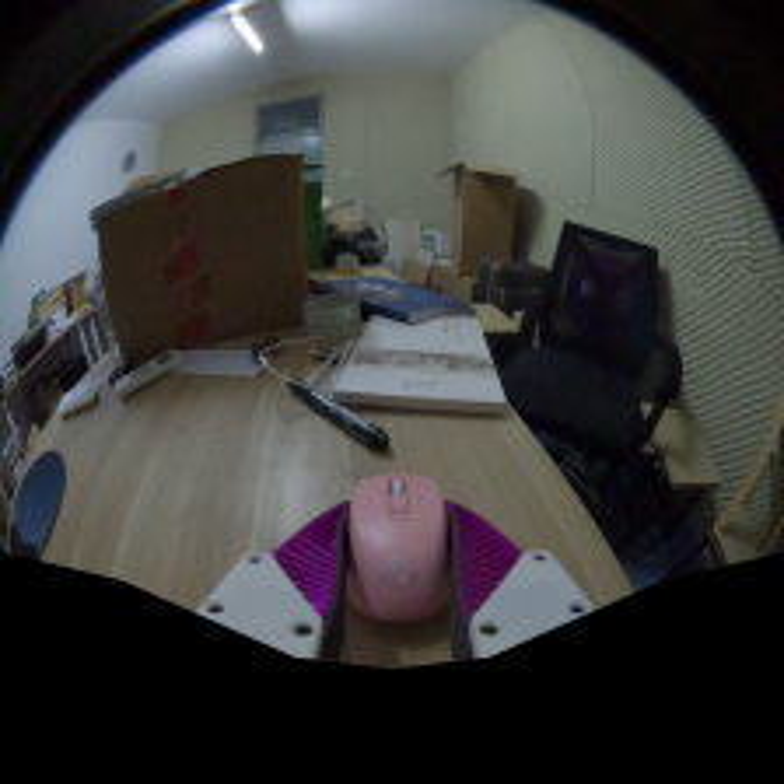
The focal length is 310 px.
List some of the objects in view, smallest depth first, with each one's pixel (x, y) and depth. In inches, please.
- black marker pen: [365, 432], 10.3 in
- white remote control: [141, 376], 13.9 in
- white book: [439, 362], 14.2 in
- brown cardboard box: [222, 253], 16.0 in
- white paper sheet: [194, 362], 16.5 in
- clear plastic container: [327, 313], 17.4 in
- blue book: [404, 302], 20.4 in
- black office chair: [582, 348], 39.1 in
- brown cardboard box: [484, 197], 64.5 in
- brown cardboard box: [446, 281], 88.0 in
- brown cardboard box: [414, 271], 111.9 in

